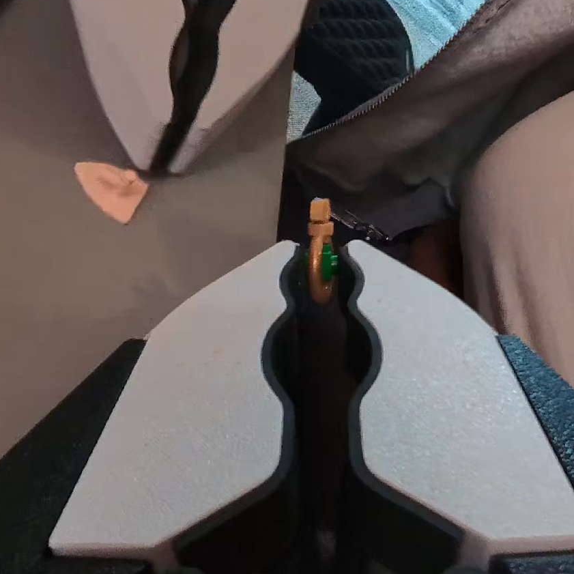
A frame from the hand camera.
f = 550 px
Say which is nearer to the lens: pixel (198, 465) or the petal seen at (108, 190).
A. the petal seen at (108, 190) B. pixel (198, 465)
B.

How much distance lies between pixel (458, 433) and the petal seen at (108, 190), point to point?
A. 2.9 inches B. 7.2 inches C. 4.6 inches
C.

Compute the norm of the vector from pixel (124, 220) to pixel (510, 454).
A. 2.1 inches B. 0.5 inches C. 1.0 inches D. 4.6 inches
D.

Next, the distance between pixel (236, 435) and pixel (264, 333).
0.9 inches

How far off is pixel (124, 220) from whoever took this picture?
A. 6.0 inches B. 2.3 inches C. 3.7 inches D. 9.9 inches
A.

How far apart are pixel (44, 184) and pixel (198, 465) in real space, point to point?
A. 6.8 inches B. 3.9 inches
B.

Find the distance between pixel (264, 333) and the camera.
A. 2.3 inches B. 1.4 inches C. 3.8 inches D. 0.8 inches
C.

